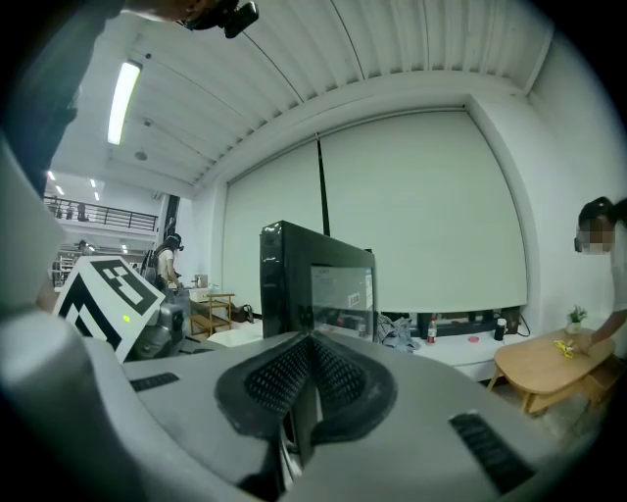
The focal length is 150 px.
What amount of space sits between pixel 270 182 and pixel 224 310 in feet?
5.96

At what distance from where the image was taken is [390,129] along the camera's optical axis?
3.689ft

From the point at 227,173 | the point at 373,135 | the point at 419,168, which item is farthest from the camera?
the point at 227,173

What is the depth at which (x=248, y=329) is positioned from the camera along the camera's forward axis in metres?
1.41

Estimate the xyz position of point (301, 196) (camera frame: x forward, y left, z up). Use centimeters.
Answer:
(151.3, 13.3, 62.3)

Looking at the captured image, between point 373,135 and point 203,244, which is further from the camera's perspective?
point 203,244

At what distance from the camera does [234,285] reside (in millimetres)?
1924

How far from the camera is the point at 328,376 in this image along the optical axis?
0.274 ft

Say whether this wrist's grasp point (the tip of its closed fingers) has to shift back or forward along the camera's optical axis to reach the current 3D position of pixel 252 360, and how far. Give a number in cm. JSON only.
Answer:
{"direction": "back", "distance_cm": 3.8}

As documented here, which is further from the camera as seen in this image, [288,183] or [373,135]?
[288,183]

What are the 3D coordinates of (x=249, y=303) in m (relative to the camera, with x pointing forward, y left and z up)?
(1.769, 0.827, -0.622)

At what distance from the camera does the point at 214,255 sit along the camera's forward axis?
2.00m

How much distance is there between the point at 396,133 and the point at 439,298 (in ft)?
5.06

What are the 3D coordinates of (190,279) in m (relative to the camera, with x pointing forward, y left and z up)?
(2.298, 2.314, -0.467)

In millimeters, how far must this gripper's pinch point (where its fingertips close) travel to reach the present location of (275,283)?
44

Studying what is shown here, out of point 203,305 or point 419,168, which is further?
point 203,305

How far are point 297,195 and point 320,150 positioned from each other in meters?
0.59

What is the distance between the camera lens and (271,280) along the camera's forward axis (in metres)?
0.13

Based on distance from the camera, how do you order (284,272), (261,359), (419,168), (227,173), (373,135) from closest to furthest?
(261,359), (284,272), (419,168), (373,135), (227,173)

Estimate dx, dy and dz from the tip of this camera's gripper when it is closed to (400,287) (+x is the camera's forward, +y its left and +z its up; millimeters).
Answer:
(961, -694, -207)

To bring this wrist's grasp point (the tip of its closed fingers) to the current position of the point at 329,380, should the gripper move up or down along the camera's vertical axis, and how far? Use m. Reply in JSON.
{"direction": "down", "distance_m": 0.032}

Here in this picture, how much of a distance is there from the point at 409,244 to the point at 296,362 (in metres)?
1.24

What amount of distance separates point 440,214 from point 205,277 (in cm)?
291.9

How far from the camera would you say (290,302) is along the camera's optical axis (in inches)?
4.99

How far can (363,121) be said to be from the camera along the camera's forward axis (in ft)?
4.03

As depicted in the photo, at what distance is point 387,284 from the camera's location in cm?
111.6

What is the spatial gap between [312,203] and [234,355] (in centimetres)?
149.9
